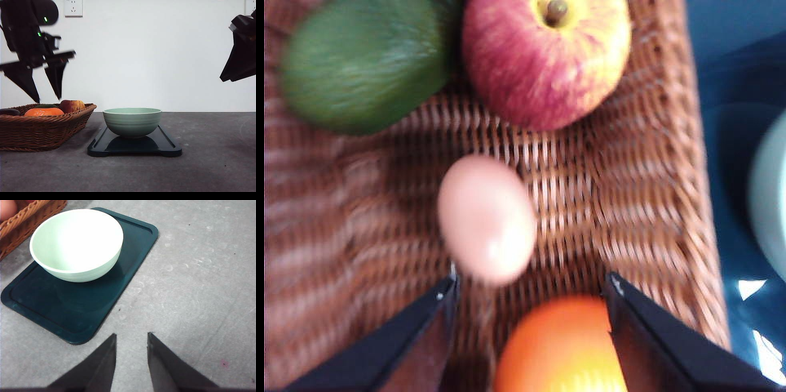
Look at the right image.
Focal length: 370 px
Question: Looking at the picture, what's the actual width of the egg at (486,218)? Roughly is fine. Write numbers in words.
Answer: four centimetres

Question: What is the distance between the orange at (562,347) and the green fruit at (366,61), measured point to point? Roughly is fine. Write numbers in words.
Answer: thirteen centimetres

